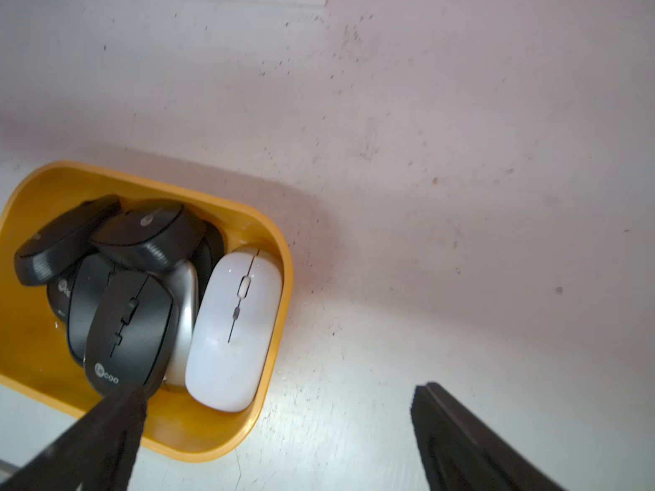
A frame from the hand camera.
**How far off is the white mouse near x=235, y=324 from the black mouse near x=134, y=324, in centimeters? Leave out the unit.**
7.5

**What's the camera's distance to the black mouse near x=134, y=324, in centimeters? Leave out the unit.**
21.1

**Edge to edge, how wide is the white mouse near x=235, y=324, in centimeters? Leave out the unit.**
5.7

